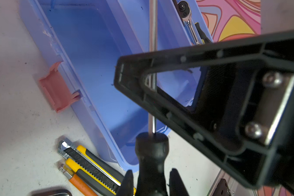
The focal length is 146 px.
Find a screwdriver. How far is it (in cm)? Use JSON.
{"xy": [152, 24], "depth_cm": 8.1}
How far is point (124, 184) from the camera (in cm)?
7.3
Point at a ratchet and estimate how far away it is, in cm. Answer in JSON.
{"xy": [186, 16], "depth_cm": 28.1}
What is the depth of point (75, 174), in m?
0.20
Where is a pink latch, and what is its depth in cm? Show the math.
Position in the image: (57, 91)
Opposite edges: (49, 71), (68, 106)
Size in the image = sqrt((68 - 49)**2 + (106 - 71)**2) = 40 px
Actual size ~ 4.9 cm
Distance = focal length * actual size / size in the image = 146 * 4.9 / 40 = 17.9 cm
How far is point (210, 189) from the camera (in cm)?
40.6
